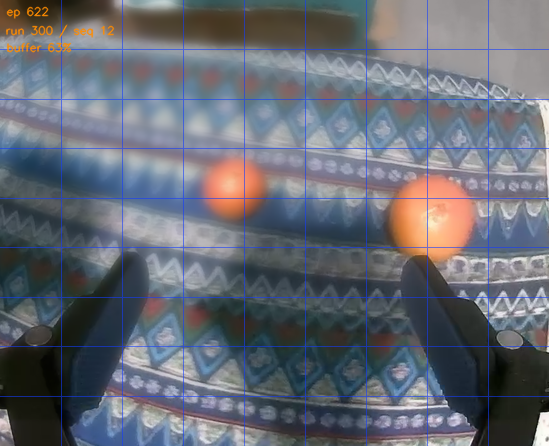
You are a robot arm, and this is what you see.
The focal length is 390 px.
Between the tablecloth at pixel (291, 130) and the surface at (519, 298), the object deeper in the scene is the tablecloth at pixel (291, 130).
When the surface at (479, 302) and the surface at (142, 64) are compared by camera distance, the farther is the surface at (142, 64).
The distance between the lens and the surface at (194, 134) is 330 mm.
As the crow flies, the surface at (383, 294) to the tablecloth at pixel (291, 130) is 159 mm.
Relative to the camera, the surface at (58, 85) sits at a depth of 332 mm.
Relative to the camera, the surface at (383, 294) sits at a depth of 289 mm.
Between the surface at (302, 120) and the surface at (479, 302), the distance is 216 mm.
